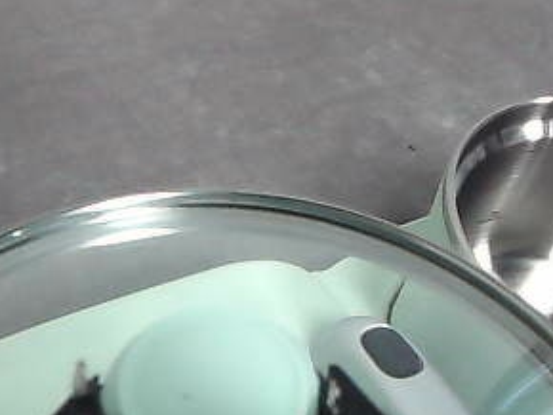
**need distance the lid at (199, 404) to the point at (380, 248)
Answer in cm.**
8.7 centimeters

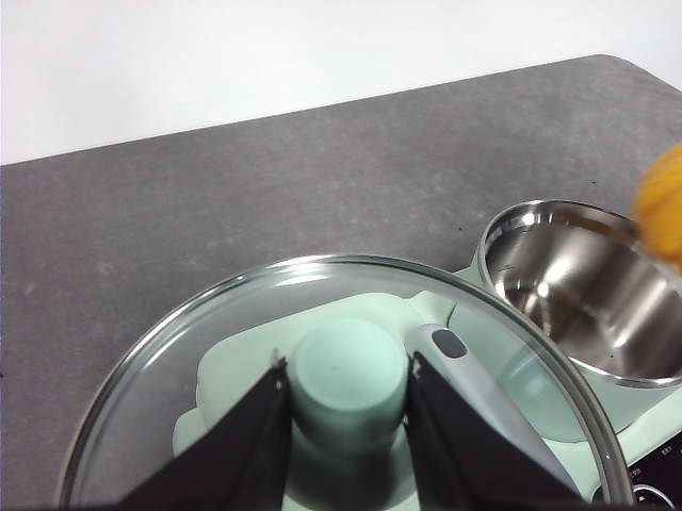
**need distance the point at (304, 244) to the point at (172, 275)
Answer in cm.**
13.4 centimeters

